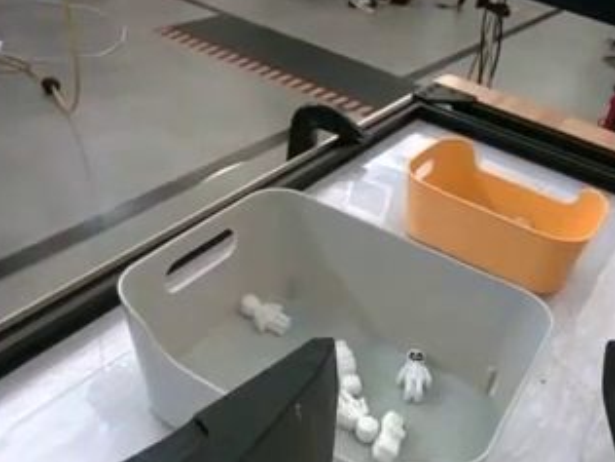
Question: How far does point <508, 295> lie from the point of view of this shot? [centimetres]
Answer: ~33.8 cm

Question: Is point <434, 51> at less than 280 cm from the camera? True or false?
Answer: False

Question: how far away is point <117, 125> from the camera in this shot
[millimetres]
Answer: ~2491 mm

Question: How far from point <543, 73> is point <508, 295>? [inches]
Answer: ~131.4 in

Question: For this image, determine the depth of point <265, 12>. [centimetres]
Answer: ~378.9 cm

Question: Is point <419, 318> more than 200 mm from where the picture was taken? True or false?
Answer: True

